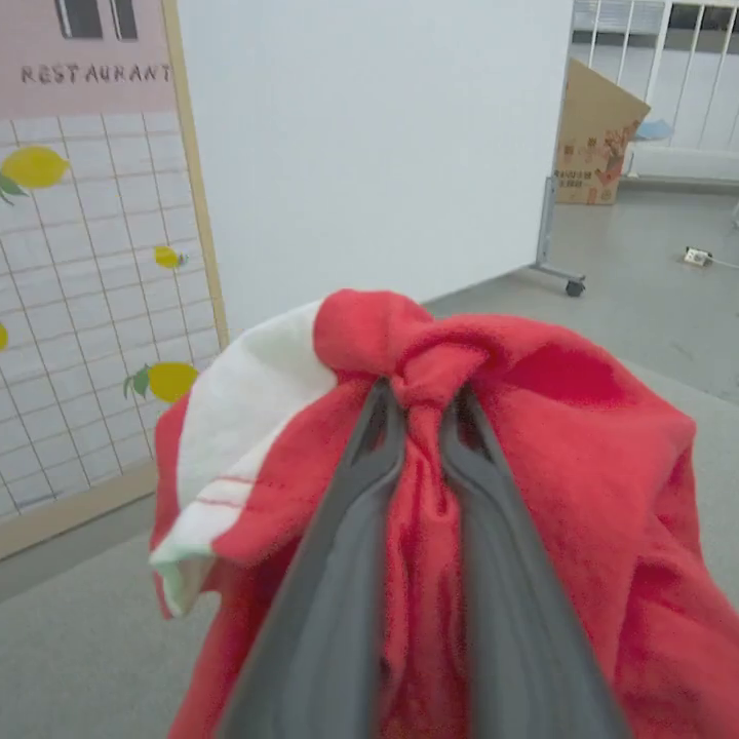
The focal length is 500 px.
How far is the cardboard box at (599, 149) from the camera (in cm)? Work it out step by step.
Actual span ≈ 57.5 cm
Endpoints: (591, 203), (610, 80)
Span in pixels = √((610 - 591)² + (203 - 80)²) = 124 px
Depth = focal length · actual span / span in pixels = 500 · 57.5 / 124 = 231.9 cm
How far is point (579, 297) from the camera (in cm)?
167.8
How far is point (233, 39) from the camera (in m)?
0.828
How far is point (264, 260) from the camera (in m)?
1.029
